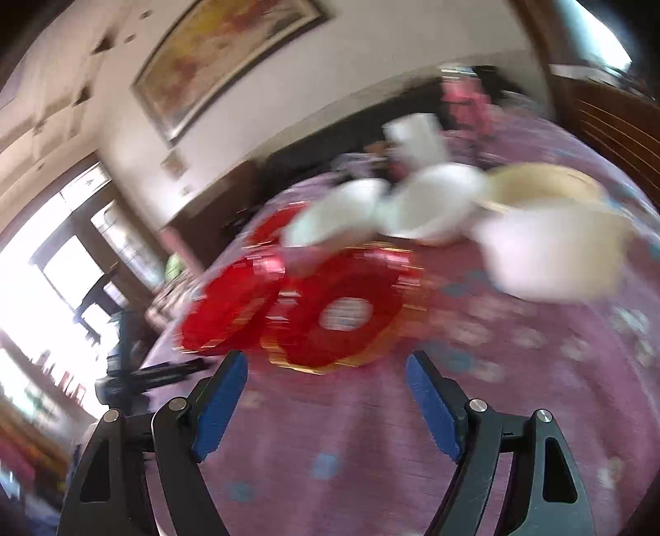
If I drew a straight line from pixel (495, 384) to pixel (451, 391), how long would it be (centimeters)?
10.1 centimeters
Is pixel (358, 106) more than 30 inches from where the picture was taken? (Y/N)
Y
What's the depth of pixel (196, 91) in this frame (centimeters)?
148.4 centimeters
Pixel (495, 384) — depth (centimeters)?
13.9 centimeters
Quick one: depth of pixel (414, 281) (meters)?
0.223 meters
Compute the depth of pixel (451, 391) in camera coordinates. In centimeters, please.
7.7 centimeters
